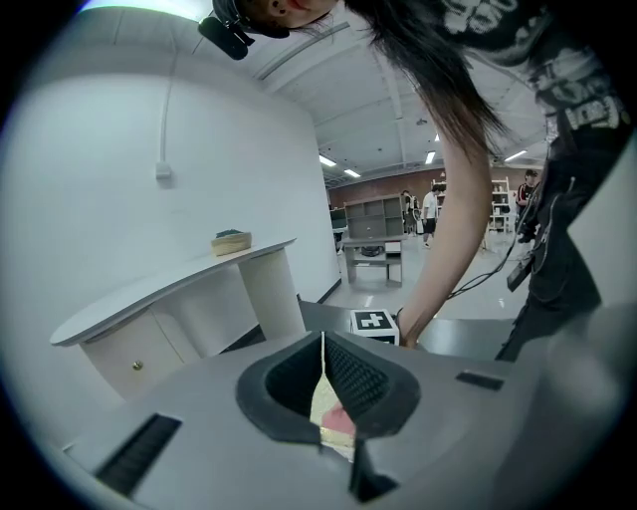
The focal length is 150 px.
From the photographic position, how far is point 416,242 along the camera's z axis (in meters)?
3.843

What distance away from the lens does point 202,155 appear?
0.778 metres

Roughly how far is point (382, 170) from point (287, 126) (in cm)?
431.9

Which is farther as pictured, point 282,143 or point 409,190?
point 409,190

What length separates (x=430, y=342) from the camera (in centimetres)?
75.6

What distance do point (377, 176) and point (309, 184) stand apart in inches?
160.24

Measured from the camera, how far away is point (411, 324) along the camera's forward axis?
0.197m

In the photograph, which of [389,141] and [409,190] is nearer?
[389,141]

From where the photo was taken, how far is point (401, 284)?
6.586ft

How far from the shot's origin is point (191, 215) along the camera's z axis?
0.776 m

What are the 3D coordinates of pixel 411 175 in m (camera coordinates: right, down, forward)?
(3.189, -2.707, 4.308)

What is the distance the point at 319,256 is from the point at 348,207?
1.001m

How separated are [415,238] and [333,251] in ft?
11.256

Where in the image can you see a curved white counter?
(168, 290)

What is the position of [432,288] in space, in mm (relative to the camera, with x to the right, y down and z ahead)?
(168, 50, 188)

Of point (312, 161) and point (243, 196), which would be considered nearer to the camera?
point (243, 196)

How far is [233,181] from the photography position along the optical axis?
100.5 centimetres

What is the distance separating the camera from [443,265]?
180mm
